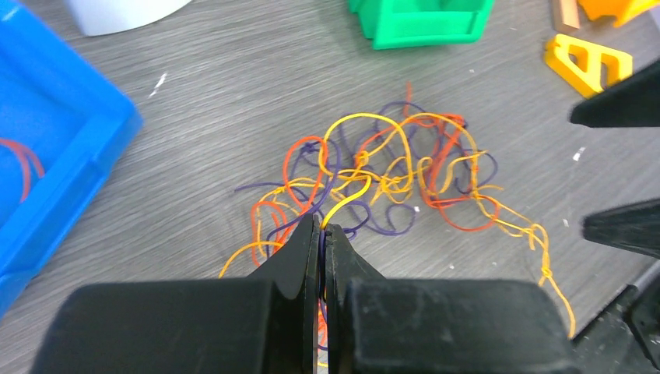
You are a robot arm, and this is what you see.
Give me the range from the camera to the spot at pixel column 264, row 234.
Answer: around 0.263 meters
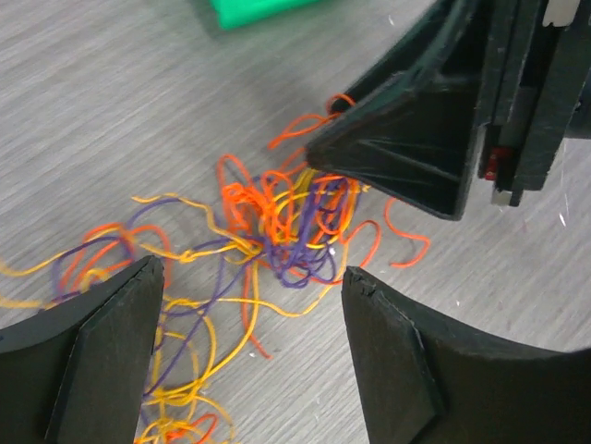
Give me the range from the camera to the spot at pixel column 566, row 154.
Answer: around 0.327 meters
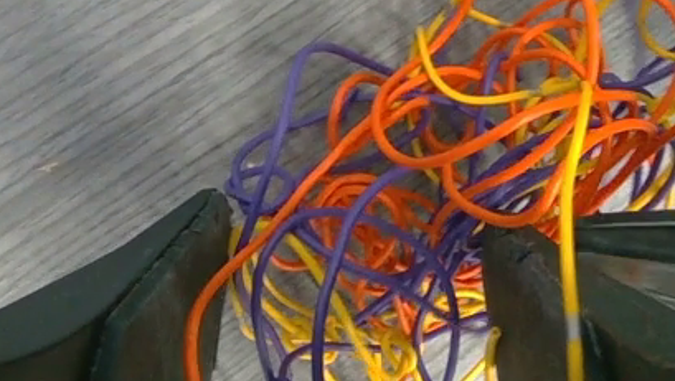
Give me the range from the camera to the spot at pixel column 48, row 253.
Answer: around 0.155 meters
